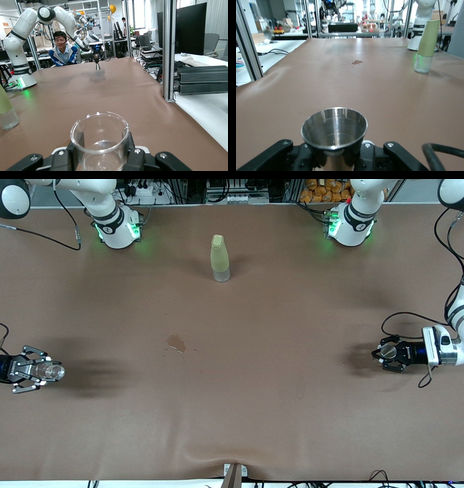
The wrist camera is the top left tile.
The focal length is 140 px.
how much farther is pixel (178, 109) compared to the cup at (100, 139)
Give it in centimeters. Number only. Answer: 47.1
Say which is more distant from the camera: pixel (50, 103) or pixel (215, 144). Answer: pixel (50, 103)
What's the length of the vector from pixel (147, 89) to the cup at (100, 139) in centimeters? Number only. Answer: 73.4
